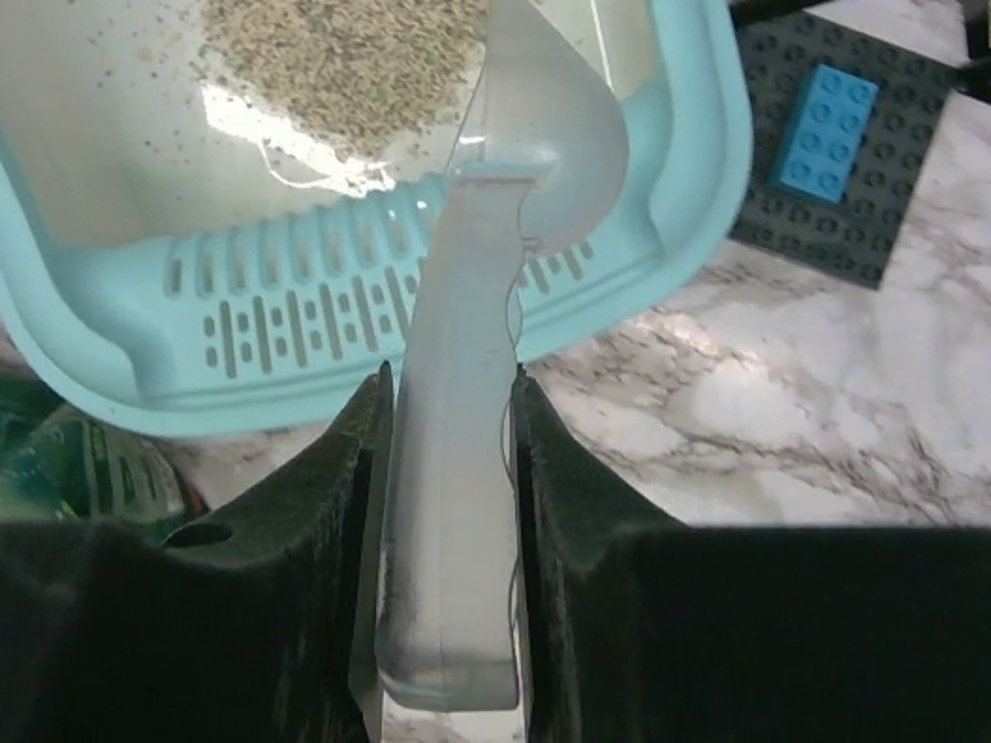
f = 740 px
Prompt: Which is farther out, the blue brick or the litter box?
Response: The blue brick.

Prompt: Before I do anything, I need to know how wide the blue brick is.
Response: 37 mm.

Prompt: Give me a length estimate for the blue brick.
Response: 65 mm.

